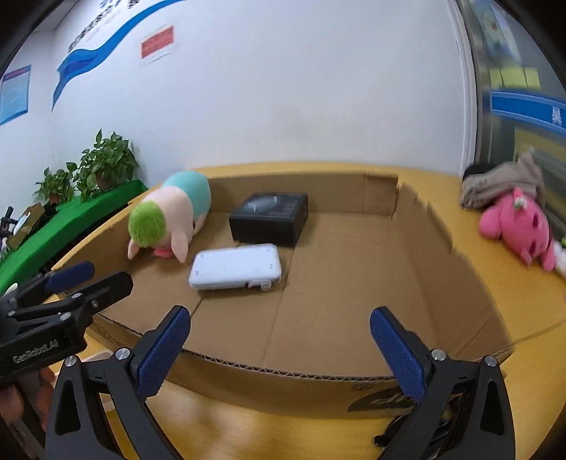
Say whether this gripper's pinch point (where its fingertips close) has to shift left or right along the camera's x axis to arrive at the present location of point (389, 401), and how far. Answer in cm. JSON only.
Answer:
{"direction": "right", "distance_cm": 6.7}

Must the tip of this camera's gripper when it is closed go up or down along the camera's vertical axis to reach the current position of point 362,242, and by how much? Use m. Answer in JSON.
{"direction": "up", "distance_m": 0.039}

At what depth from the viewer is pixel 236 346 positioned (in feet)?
0.596

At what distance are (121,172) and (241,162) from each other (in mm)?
668

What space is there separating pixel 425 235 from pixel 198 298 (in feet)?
0.933

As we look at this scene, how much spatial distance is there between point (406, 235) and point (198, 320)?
303 mm

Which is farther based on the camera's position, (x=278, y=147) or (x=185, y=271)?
(x=278, y=147)

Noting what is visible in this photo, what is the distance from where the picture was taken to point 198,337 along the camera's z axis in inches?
7.50

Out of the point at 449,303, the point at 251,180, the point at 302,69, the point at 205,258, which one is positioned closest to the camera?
the point at 449,303

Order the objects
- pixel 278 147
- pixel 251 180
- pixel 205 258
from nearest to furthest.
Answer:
pixel 205 258
pixel 251 180
pixel 278 147

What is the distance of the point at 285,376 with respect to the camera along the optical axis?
94 millimetres

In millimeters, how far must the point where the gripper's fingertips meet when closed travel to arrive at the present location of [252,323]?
91

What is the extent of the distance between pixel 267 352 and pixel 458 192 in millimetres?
726

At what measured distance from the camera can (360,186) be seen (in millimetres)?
356

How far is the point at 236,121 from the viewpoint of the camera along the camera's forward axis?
791mm

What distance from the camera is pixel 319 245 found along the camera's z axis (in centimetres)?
30.9

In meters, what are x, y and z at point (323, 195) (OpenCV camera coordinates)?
(0.078, -0.086, 0.379)

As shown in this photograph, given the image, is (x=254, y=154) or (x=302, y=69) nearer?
(x=302, y=69)

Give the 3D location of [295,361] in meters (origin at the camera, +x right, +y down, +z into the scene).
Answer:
(0.013, 0.100, 0.166)

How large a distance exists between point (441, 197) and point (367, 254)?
40.1 centimetres

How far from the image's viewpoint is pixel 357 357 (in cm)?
16.1

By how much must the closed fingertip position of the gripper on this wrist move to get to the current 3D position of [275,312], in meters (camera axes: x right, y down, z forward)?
(-0.005, 0.034, 0.085)

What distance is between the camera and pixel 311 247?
307 mm

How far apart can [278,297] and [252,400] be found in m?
0.122

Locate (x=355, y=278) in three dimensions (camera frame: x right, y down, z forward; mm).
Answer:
(90, 41, 245)

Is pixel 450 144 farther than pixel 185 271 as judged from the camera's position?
Yes

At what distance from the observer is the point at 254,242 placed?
0.321 m
